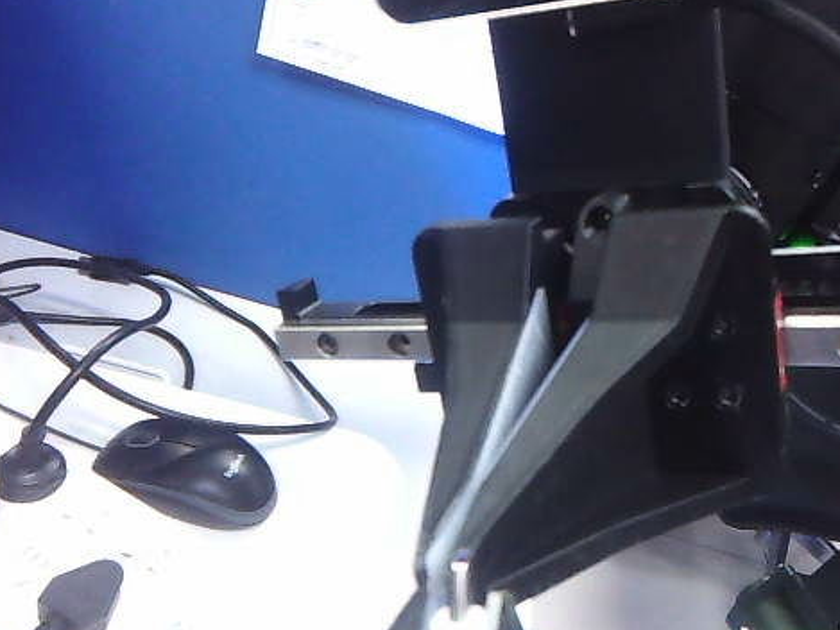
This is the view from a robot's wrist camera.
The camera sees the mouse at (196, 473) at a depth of 49.2 cm.
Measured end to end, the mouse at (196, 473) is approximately 10.5 cm.
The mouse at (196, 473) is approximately 5.9 cm in width.
